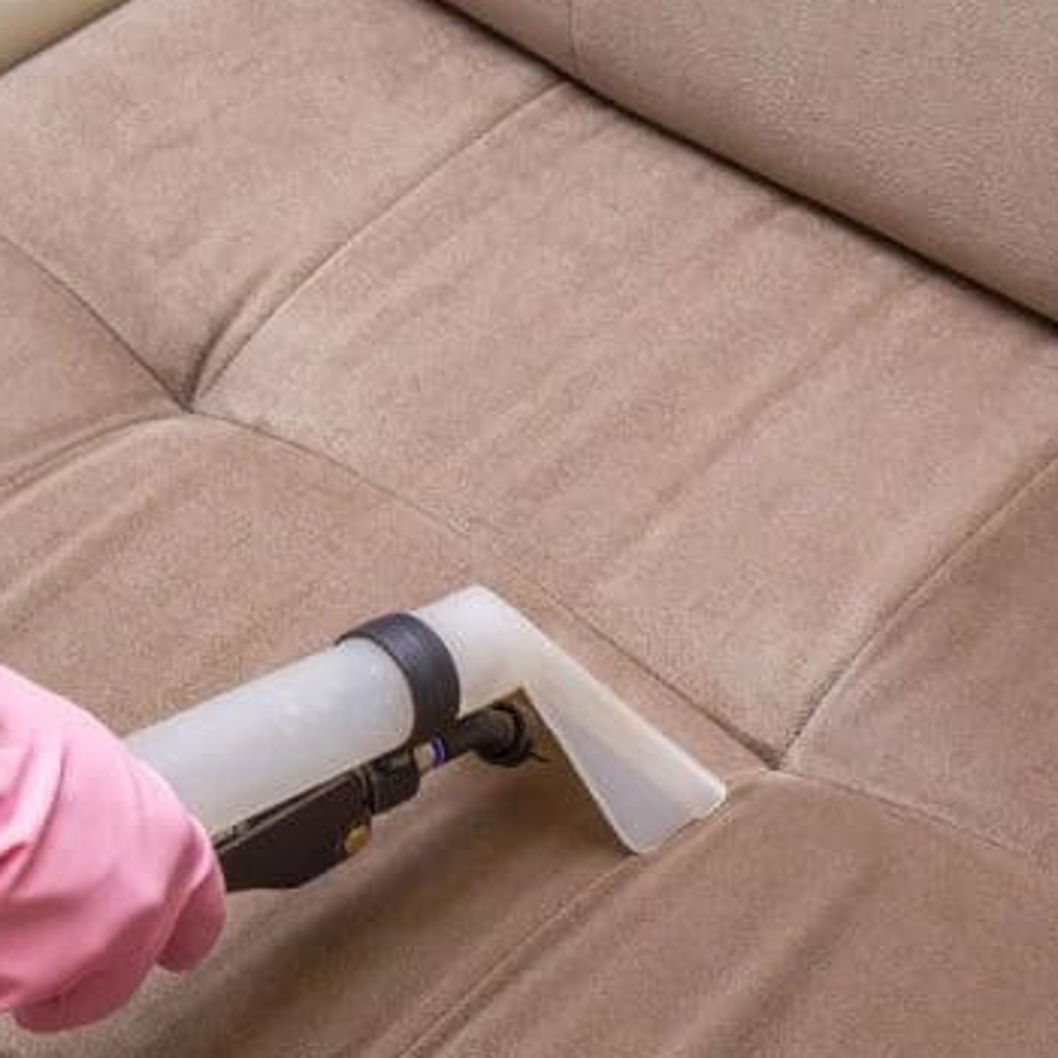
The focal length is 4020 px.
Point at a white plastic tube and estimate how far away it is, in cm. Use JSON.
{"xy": [379, 720], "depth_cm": 120.9}
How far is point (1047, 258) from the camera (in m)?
1.347
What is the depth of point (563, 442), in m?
1.365
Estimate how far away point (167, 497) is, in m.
1.354
